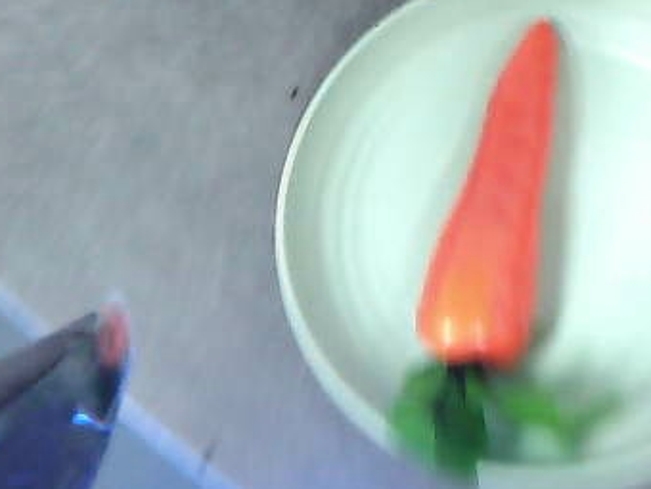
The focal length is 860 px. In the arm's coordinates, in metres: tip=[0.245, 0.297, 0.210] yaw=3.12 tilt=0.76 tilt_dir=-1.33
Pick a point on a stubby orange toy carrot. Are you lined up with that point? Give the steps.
Stubby orange toy carrot: pixel (475, 307)
Where the gripper would land if it went straight down: (547, 419)
Gap right in the image ~ -0.019 m
Gap up in the image ~ 0.034 m
Image right, in the arm's axes = (cos(yaw), sin(yaw)) = (cos(3.12), sin(3.12)) = (-1.000, 0.022)
Image up, in the arm's axes = (-sin(yaw), cos(yaw)) = (-0.022, -1.000)
Move = gap right * image right + gap up * image up = -0.019 * (-1.000, 0.022) + 0.034 * (-0.022, -1.000) = (0.018, -0.034) m
Target = tip + move = (0.245, 0.297) + (0.018, -0.034) = (0.263, 0.263) m
Length of the move = sqrt(0.018**2 + (-0.034)**2) = 0.038 m
Lined up (within 0.02 m)? 0.038 >= 0.02, so no
